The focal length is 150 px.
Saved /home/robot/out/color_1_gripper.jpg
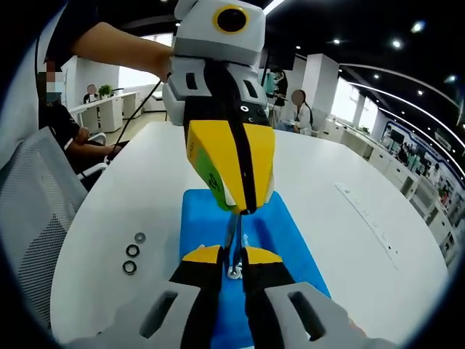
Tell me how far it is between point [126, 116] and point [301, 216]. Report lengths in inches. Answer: Around 169.7 inches.
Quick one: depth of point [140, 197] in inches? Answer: Around 8.6 inches.
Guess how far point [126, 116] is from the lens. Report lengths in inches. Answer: Around 117.9 inches.
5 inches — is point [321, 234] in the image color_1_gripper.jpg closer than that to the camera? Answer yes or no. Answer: No.
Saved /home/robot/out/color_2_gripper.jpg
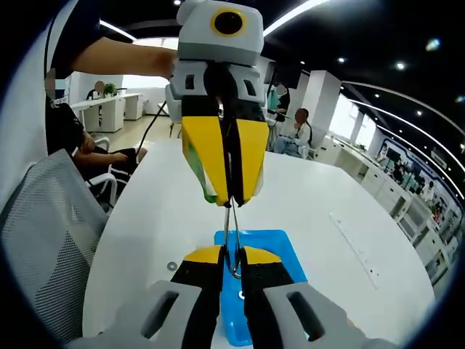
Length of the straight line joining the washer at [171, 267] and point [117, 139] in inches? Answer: Around 113.1 inches.
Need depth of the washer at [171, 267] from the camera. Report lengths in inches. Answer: Around 7.5 inches.
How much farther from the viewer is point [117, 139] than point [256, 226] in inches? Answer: Around 70.7 inches.
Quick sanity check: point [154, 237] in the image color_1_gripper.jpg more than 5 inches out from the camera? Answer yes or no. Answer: Yes.
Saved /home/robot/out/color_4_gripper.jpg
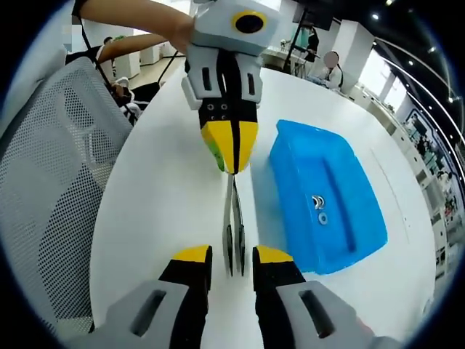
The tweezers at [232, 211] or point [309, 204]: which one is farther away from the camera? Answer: The tweezers at [232, 211].
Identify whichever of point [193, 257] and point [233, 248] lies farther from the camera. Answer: Point [233, 248].
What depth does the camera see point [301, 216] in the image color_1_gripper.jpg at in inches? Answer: Around 9.5 inches.
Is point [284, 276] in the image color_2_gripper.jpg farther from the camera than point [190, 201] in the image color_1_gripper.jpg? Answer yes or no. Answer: No.
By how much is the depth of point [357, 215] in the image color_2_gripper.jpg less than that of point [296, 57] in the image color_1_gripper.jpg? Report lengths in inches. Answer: 109.5 inches.
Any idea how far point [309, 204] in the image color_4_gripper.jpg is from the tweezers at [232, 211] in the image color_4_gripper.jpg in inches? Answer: Around 2.9 inches.
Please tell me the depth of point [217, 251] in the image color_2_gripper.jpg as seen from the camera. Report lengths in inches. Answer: Around 3.8 inches.
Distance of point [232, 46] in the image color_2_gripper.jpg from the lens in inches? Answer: Around 3.8 inches.
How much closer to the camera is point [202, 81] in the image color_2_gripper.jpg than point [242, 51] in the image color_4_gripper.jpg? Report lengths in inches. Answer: 0.8 inches.
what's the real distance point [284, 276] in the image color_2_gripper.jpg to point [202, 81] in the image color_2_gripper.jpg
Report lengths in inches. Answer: Around 5.4 inches.
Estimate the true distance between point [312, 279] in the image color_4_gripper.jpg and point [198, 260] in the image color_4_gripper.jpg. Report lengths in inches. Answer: Around 4.8 inches.
